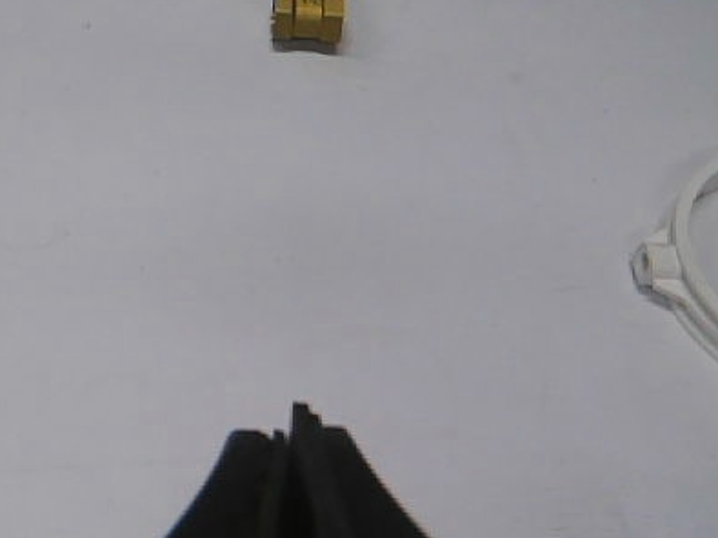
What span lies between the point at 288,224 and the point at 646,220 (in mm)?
163

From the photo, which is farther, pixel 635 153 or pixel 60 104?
pixel 635 153

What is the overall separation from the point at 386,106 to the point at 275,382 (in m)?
0.16

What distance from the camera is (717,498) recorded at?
0.34m

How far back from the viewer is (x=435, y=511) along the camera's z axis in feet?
1.06

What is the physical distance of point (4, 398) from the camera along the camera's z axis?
318mm

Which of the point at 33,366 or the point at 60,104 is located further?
the point at 60,104

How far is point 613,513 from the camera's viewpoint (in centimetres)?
33.4

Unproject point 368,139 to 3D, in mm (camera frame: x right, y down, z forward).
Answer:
(4, -61, 419)

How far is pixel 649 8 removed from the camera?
1.645 ft

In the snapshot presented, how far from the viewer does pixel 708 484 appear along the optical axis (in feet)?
1.14

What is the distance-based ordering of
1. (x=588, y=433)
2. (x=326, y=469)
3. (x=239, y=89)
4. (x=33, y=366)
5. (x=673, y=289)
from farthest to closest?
(x=239, y=89), (x=673, y=289), (x=588, y=433), (x=33, y=366), (x=326, y=469)

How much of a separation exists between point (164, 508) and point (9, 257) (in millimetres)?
123

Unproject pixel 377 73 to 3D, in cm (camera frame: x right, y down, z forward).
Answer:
(0.9, -9.6, 44.5)

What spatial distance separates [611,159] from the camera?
0.43m

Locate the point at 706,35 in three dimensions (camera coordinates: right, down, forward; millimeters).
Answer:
(183, -123, 495)

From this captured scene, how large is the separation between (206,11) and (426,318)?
202 millimetres

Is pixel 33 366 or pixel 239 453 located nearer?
pixel 239 453

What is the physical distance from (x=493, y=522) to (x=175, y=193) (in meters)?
0.19

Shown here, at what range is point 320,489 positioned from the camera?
0.10 metres

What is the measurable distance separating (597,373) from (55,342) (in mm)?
214

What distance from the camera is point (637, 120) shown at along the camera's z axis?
0.45m

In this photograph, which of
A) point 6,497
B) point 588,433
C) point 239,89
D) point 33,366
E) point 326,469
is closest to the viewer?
point 326,469
